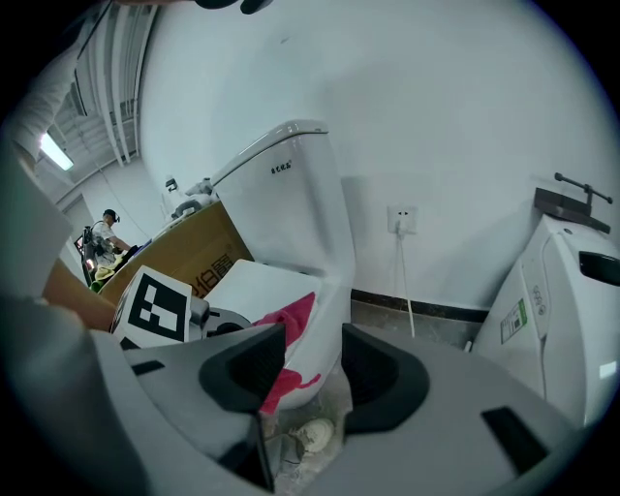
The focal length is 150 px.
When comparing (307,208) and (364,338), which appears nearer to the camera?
(364,338)

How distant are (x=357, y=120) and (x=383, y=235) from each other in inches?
13.77

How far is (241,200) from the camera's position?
358 millimetres

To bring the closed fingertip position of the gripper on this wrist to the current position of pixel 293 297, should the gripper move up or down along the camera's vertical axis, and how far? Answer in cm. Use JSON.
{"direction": "down", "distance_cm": 4.8}

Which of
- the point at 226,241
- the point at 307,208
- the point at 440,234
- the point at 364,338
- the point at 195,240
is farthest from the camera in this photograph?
the point at 226,241

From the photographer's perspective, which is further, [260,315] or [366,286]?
[366,286]

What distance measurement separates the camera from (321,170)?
0.821ft

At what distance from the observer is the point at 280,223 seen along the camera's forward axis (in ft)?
1.088

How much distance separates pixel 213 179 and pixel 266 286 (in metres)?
0.356

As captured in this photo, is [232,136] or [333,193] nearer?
[333,193]

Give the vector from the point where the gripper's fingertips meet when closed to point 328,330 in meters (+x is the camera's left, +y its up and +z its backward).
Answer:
(-0.052, -0.160, -0.246)

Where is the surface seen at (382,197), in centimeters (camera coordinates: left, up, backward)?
(-20.4, 15.3, -38.6)

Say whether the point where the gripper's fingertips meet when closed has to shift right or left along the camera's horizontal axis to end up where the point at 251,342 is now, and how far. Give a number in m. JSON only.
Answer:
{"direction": "left", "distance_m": 0.028}

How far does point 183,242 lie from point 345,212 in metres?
0.553

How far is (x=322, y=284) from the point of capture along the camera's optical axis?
306mm

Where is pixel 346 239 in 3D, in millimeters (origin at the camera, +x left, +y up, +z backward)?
(-89, 25, -368)

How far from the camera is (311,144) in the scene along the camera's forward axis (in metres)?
0.221

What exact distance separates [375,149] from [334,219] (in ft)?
0.752

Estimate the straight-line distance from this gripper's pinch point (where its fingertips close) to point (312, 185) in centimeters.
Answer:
21.6

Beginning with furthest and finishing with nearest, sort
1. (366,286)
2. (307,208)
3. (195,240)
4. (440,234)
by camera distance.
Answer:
(366,286) → (195,240) → (440,234) → (307,208)

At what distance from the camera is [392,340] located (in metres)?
0.070

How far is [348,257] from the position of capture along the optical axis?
15.41 inches

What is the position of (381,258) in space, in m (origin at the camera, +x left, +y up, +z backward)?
(-0.257, -0.031, -0.510)

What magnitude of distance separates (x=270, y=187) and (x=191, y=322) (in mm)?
264

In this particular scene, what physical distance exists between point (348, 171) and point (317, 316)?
39.6cm

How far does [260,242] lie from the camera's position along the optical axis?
0.442 m

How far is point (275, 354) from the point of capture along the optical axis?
0.300ft
